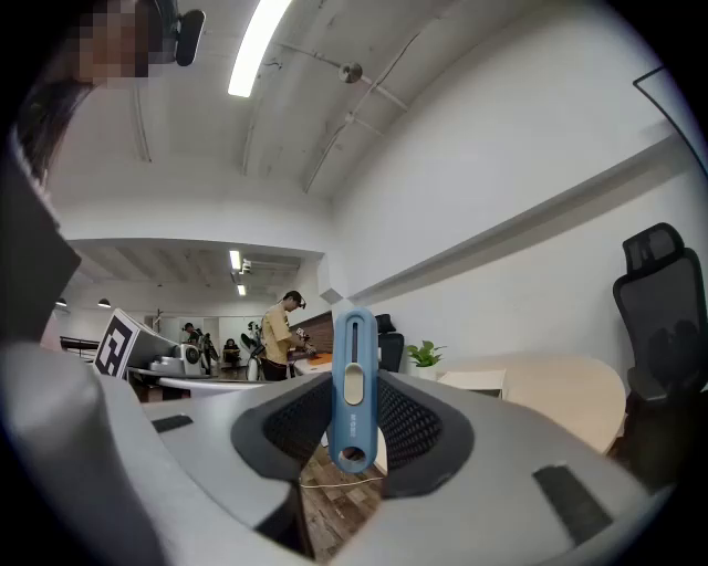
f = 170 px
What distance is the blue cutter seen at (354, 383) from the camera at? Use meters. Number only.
0.09
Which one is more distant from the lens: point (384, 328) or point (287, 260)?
point (287, 260)
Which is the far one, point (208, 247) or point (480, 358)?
point (208, 247)
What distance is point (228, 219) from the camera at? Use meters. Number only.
1.62
